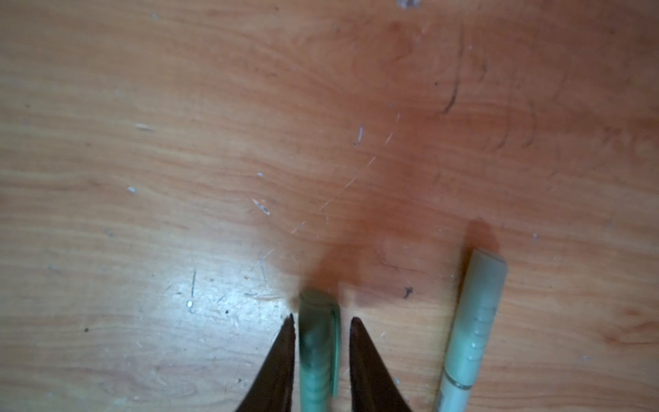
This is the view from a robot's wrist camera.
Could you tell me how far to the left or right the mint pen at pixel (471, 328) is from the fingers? 6.2 cm right
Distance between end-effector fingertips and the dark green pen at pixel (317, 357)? 0.9 cm
